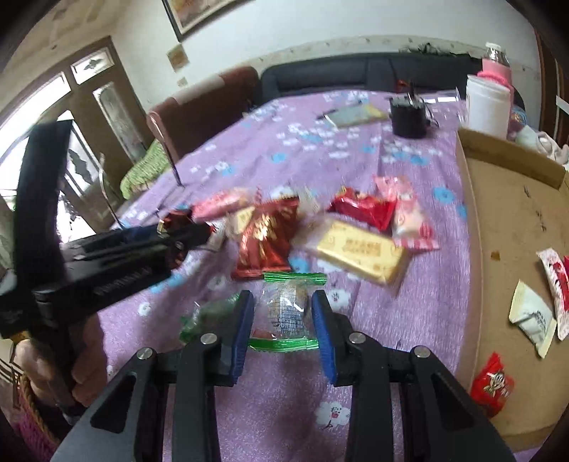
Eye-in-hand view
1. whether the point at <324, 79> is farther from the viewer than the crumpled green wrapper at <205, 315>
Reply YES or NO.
YES
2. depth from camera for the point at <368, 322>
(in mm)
130 mm
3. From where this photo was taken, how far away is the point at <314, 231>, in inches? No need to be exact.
7 in
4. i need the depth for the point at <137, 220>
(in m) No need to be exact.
0.32 m
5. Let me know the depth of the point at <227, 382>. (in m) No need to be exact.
0.06 m
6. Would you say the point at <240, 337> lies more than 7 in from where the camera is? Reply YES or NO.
NO
